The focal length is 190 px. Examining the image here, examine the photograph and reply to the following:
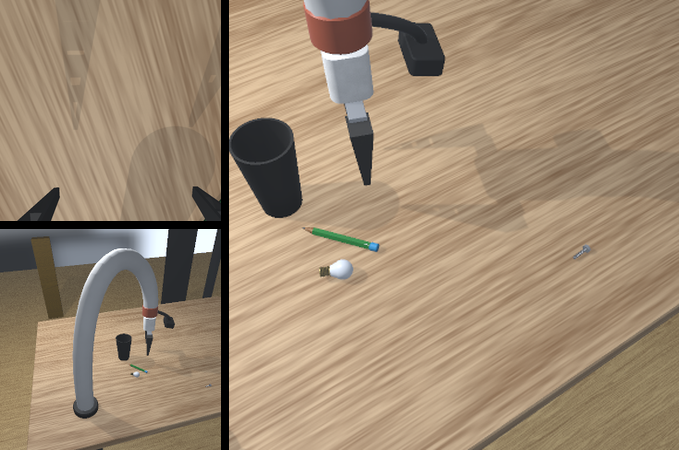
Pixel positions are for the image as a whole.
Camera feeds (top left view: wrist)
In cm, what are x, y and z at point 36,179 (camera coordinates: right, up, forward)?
(-6.8, -6.3, 17.7)

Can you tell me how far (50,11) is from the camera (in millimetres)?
150

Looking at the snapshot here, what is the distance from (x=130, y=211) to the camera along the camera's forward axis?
185 millimetres

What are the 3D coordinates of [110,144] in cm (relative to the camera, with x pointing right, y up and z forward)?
(0.0, -3.1, 17.2)

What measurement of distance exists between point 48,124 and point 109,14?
105mm

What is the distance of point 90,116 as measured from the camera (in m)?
0.17

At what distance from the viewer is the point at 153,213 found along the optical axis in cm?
18.5

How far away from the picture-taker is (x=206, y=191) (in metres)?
0.18

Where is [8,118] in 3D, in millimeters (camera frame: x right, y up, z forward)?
(-88, -7, 166)

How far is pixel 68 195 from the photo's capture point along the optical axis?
0.593ft

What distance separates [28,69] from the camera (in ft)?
0.52

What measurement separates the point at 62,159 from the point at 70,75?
0.250 ft

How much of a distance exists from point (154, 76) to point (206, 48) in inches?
1.87

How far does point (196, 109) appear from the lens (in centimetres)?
16.6

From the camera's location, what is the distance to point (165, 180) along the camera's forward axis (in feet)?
0.59
